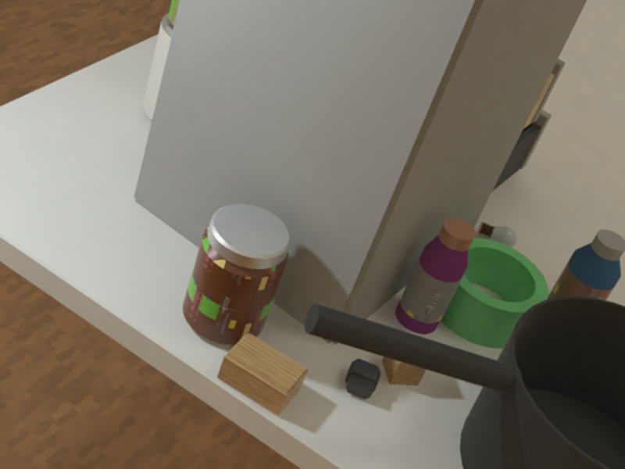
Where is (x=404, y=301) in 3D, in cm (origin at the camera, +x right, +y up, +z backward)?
(8.4, -6.1, -96.2)

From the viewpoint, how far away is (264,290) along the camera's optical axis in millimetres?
848

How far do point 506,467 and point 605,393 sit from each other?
18.6 cm

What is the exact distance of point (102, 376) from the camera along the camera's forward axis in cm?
173.9

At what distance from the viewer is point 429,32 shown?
2.451ft

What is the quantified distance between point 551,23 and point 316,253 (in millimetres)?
281

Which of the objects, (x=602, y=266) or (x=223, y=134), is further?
(x=602, y=266)

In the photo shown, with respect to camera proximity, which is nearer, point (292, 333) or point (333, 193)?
point (333, 193)

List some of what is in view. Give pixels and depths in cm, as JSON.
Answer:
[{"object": "jar", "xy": [236, 273], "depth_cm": 82.9}, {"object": "block", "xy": [262, 373], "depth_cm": 83.3}]

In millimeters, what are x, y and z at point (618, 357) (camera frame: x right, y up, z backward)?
(267, -107, -917)

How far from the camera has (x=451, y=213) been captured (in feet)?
3.276

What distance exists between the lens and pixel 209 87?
2.905 feet

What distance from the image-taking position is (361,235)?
2.802 ft

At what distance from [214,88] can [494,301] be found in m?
0.317

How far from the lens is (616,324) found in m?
0.900

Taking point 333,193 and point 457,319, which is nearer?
point 333,193

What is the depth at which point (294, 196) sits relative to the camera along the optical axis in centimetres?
87.8

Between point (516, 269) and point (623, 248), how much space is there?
10.3 cm
